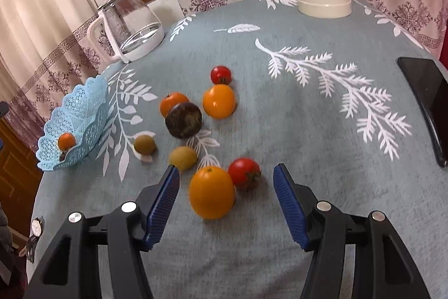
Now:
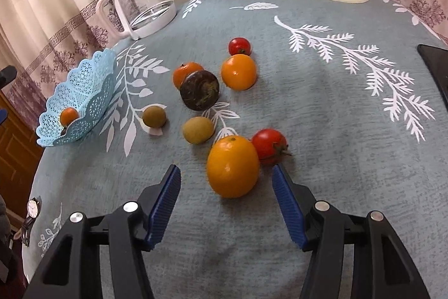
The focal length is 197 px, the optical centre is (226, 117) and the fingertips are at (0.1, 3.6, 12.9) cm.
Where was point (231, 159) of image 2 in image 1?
[208, 187]
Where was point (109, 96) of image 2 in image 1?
[103, 122]
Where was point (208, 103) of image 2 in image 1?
[192, 132]
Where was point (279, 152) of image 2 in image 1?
[252, 180]
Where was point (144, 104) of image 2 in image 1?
[136, 132]
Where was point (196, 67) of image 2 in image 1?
[180, 98]
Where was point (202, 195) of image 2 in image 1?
[187, 216]
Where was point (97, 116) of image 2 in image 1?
[93, 142]
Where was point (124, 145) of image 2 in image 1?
[119, 170]
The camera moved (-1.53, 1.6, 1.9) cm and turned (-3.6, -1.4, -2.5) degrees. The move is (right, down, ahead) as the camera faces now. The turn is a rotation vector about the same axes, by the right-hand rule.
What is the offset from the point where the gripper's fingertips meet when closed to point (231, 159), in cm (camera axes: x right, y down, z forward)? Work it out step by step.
Match in image 1: (208, 187)
Lens distortion: small
With the camera's turn undone = (208, 187) rotated by (3.6, 1.4, 2.5) degrees = (210, 172)
Shift in x = 210 - 231 = -21 px
Pixels from centre = 210 - 226 = -16 px
Depth = (focal length * move right - pixels from centre * move ahead) / shift = (197 * (-1.53) - (-16) * 1.9) / (-21) = (-301.41 - (-30.4)) / (-21) = -271.01 / (-21) = 12.9 cm
Right of the camera = (x - centre x) * depth / focal length = (231 - 226) * 12.9 / 197 = 0.3 cm
Down from the camera = (y - centre y) * depth / focal length = (159 - 117) * 12.9 / 197 = 2.8 cm
Offset = (right, down, depth) - fingertips = (0.3, 2.8, 12.9) - (0.1, 3.6, 12.9) = (0.2, -0.8, 0.0) cm
Would closing now pinch that exact spot? yes
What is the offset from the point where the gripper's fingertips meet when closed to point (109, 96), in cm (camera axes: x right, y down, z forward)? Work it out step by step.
Match in image 1: (103, 122)
Lens distortion: too large to triangulate
Estimated depth: about 26.4 cm
Right of the camera: about -18.0 cm
Down from the camera: about -3.2 cm
Offset = (right, down, depth) - fingertips = (-18.0, -3.2, 26.4) - (0.1, 3.6, 12.9) = (-18.1, -6.8, 13.5) cm
Would closing now pinch that exact spot? no
